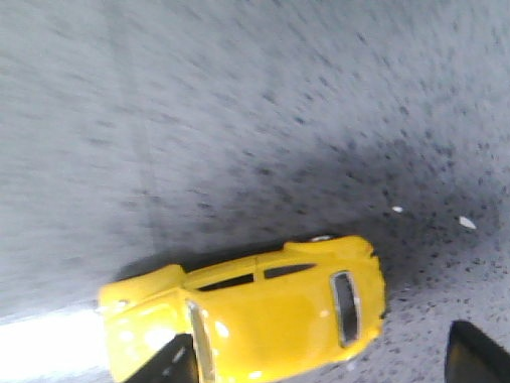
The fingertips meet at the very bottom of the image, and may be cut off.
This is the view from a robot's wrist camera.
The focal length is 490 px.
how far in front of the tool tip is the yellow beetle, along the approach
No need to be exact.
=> approx. 4 cm
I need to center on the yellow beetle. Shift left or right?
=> left
